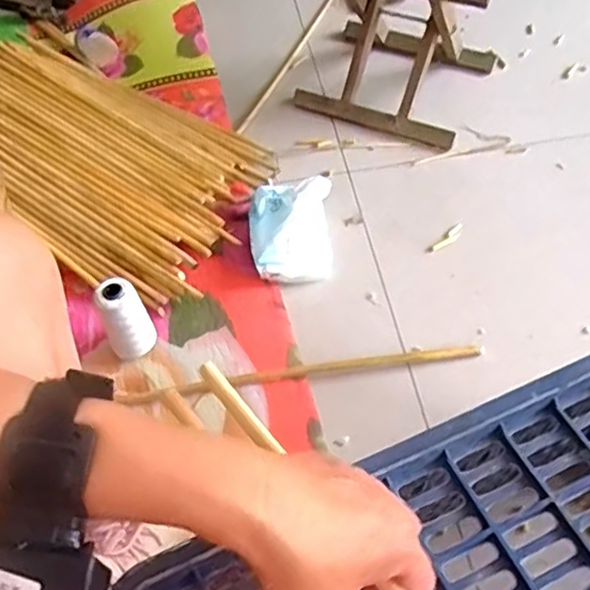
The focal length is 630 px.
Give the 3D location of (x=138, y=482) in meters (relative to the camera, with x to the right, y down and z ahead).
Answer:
(-0.063, 0.076, 0.255)

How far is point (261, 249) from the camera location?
82.0cm

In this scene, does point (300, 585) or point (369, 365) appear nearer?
point (300, 585)

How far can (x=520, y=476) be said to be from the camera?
0.426 m

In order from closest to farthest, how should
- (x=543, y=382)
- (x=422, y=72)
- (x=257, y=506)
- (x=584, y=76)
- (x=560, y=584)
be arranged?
(x=257, y=506) → (x=560, y=584) → (x=543, y=382) → (x=422, y=72) → (x=584, y=76)

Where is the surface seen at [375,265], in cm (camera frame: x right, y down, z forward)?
(11.1, -4.1, 86.9)

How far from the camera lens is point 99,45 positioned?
1.108m

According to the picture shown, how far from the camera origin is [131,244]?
2.745 ft

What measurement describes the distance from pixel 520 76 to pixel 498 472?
853 mm

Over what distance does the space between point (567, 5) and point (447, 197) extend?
0.582 m

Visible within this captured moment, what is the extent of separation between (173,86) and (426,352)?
0.633m

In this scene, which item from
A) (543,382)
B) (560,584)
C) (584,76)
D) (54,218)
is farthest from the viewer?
(584,76)

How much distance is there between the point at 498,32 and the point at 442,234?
0.485 m

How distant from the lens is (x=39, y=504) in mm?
257

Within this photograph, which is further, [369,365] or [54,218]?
[54,218]

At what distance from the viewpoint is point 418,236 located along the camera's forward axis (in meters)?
0.894

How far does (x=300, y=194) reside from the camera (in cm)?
85.5

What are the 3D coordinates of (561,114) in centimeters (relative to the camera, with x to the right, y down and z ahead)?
(43.1, -29.3, 101.8)

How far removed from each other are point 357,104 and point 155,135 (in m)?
0.329

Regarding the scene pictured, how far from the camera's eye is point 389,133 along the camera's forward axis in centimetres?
100.7

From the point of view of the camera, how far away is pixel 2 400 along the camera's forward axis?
0.265 m

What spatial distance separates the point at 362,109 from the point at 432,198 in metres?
0.210
